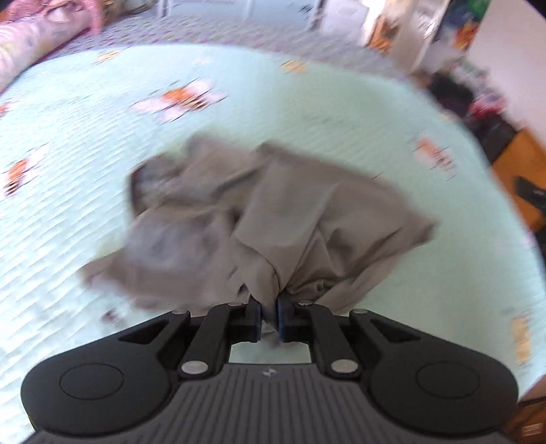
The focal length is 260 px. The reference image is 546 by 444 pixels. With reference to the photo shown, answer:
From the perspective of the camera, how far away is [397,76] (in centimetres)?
86.8

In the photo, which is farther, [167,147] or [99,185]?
[167,147]

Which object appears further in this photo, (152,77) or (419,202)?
(152,77)

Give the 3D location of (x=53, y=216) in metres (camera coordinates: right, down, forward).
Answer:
(-0.260, -0.018, 0.223)

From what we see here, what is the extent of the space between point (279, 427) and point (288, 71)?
69.5 cm

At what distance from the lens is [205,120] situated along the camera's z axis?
0.37m

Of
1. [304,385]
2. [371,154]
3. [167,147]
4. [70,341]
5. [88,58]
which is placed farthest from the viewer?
[88,58]

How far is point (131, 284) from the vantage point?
17.8 cm

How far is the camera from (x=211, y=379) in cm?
5.6

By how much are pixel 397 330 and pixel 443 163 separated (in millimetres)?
566

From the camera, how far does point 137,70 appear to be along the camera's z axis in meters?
0.46

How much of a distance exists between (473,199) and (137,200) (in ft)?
2.04

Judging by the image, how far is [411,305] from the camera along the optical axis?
25.2 centimetres

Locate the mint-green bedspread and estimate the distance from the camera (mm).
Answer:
(85, 119), 329 mm

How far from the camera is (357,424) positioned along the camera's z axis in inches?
1.57

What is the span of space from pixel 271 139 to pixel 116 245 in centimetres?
26.5

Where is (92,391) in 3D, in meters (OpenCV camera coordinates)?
(-0.044, 0.040, 0.042)

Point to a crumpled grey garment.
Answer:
[273, 218]

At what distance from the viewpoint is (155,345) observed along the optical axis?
0.07 metres
